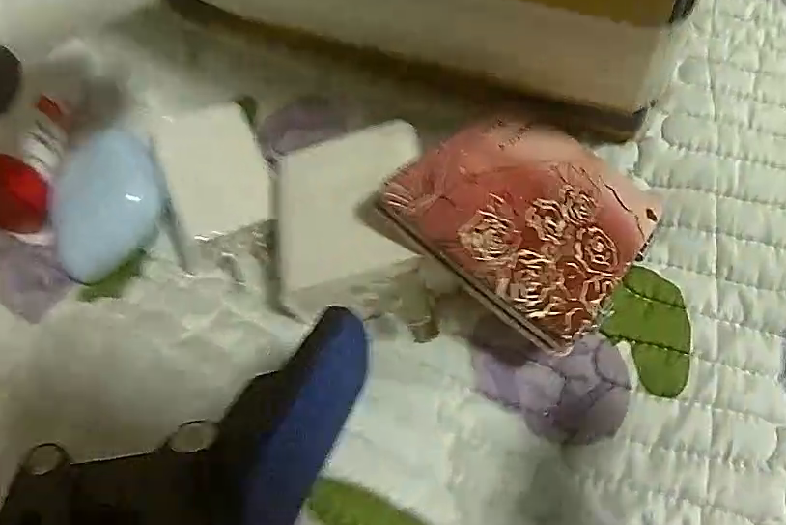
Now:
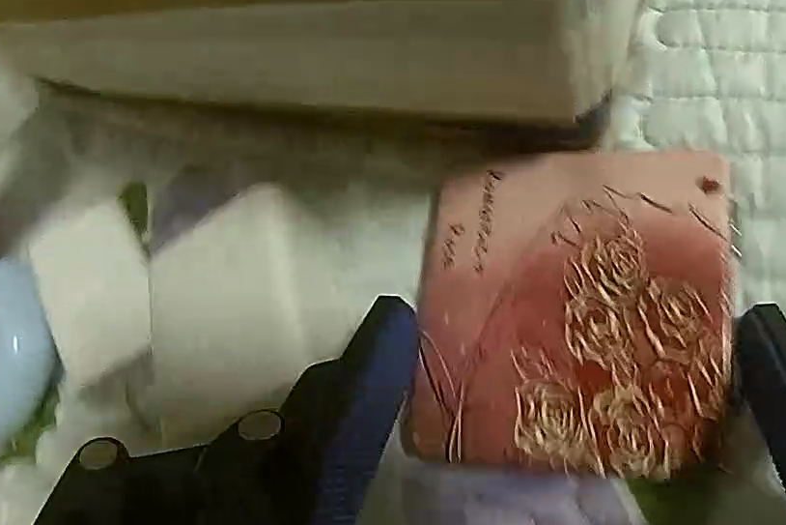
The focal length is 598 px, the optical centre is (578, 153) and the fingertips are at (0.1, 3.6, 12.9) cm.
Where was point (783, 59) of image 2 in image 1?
[762, 106]
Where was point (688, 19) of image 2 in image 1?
[701, 68]
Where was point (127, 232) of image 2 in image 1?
[249, 130]
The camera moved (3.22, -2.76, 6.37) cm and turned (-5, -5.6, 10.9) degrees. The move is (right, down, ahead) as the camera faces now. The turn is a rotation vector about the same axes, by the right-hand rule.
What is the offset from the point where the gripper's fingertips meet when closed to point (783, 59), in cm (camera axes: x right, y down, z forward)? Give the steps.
In image 1: (762, 106)
Lens distortion: small
With the camera's turn undone = (762, 106) rotated by (5, 5.6, -10.9) degrees = (813, 9)
Parallax in y = 9 - 59 = -50 px
Pixels from centre = 9 - 153 = -144 px
Depth = (focal length · move down - pixels from centre · move ahead) / parallax = (598 · (-2.76) - (-144) · 6.37) / (-50) = (-1650.48 - (-917.28)) / (-50) = -733.2 / (-50) = 14.7 cm
Right of the camera ≈ 5.3 cm
Down from the camera ≈ -2.4 cm
Offset = (right, down, depth) - fingertips = (5.3, -2.4, 14.7) - (0.1, 3.6, 12.9) = (5.2, -6.0, 1.8) cm
Between the fingers? no
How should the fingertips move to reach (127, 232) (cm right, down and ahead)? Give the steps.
In image 1: (249, 130)
Lens distortion: too large to triangulate
Depth ≈ 13.7 cm
Right of the camera ≈ -13.2 cm
Down from the camera ≈ 2.3 cm
Offset = (right, down, depth) - fingertips = (-13.2, 2.3, 13.7) - (0.1, 3.6, 12.9) = (-13.3, -1.3, 0.8) cm
Between the fingers? no
